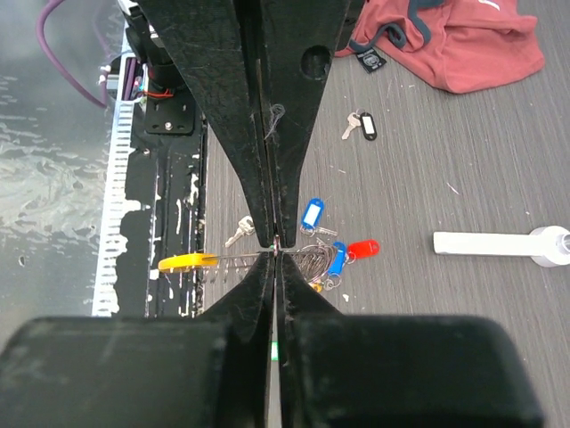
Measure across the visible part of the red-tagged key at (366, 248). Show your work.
True size ≈ 4.9 cm
Opposite edges: (347, 252), (380, 246)
Size in pixels = √((380 - 347)² + (252 - 246)²) = 34 px
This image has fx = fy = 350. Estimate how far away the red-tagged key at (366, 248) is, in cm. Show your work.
Distance = focal length × true size / size in pixels = 350 × 4.9 / 34 = 50.4 cm
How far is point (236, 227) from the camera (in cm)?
48.4
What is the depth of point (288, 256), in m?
0.136
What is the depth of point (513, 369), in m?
0.032
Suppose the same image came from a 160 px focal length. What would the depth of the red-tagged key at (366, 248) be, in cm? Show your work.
Distance = focal length × true size / size in pixels = 160 × 4.9 / 34 = 23.1 cm
